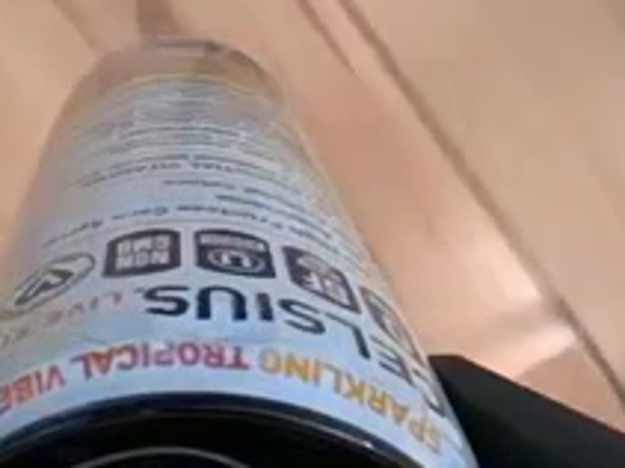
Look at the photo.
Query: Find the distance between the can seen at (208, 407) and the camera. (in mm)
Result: 74 millimeters.
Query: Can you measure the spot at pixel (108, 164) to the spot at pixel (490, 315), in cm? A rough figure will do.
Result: Best guess: 31 centimeters.
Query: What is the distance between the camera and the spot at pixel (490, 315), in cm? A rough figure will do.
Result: Estimated at 41 centimeters.
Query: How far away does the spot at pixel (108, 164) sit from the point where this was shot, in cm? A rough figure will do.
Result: Its depth is about 12 centimeters.
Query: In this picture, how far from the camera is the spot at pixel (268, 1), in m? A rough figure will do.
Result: The spot at pixel (268, 1) sits about 0.40 meters away.
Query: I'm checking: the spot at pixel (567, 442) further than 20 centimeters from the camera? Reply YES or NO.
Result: NO.
